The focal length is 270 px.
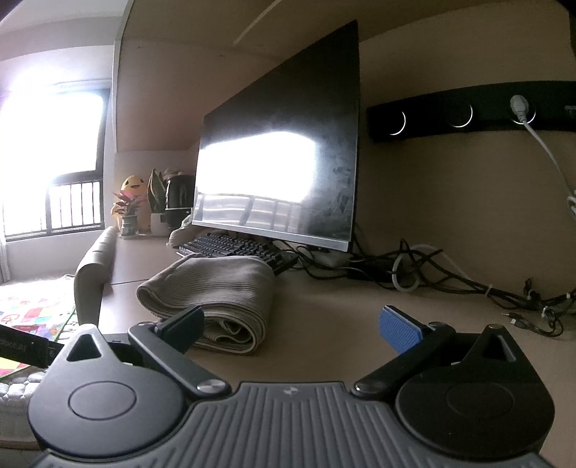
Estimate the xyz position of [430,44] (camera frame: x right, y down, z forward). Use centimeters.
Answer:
(26.7, -39.8, 36.5)

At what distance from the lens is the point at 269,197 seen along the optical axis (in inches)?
21.58

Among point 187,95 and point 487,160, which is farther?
point 187,95

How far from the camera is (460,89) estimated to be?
0.344 m

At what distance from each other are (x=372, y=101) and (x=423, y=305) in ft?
1.408

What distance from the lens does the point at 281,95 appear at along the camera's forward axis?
0.510 m

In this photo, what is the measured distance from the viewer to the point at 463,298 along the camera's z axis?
38.0cm

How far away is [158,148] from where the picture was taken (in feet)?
5.041

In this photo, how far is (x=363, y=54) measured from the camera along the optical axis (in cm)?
49.5

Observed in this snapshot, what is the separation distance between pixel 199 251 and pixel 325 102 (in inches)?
18.98

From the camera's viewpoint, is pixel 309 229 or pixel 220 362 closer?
pixel 220 362

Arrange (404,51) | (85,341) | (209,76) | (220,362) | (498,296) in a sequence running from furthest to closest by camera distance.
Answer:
(209,76) → (404,51) → (498,296) → (220,362) → (85,341)

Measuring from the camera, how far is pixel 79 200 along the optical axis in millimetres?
1952

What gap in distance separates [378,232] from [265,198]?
9.98 inches

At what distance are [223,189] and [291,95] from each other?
13.31 inches

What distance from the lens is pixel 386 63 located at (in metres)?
0.456

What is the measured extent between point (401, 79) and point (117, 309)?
679 millimetres

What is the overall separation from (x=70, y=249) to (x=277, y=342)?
2614 millimetres

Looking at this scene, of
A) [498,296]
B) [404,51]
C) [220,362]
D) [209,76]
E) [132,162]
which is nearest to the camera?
[220,362]

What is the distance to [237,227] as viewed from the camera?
0.660 metres

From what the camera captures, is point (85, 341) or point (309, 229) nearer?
point (85, 341)

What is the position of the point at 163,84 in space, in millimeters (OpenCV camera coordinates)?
(-430, -533, 693)

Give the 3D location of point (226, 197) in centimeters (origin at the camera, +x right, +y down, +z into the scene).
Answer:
(-18.5, -13.4, 70.7)
